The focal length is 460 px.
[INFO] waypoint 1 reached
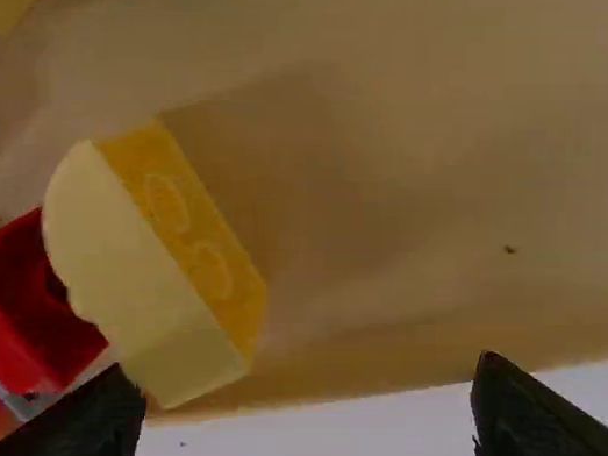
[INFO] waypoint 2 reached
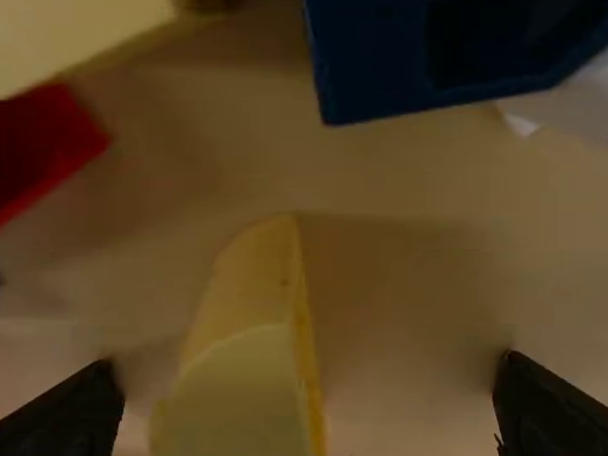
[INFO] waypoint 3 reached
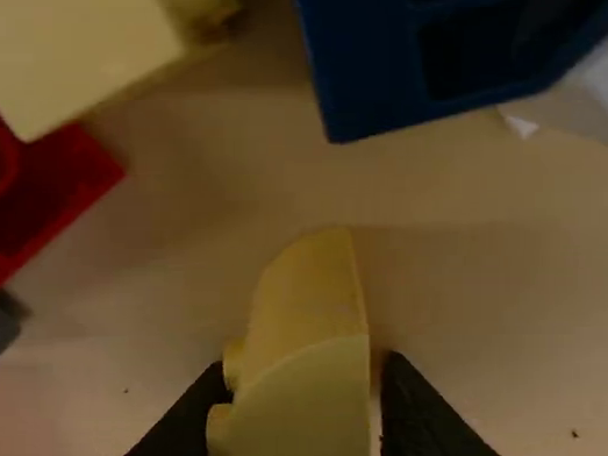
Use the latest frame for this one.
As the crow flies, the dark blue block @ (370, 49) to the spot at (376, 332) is 7 cm.
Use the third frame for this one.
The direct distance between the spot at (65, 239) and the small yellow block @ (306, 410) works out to 5 cm.
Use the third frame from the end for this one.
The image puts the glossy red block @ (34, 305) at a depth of 9 cm.
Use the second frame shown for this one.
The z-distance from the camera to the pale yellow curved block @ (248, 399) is 6 cm.
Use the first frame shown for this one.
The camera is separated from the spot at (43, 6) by 9 cm.
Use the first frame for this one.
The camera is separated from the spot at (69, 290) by 8 cm.
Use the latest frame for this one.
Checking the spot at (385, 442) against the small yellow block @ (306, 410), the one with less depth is the small yellow block @ (306, 410).
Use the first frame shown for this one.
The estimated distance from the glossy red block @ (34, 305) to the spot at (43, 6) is 6 cm.
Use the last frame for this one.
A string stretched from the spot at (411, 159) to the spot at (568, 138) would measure 3 cm.
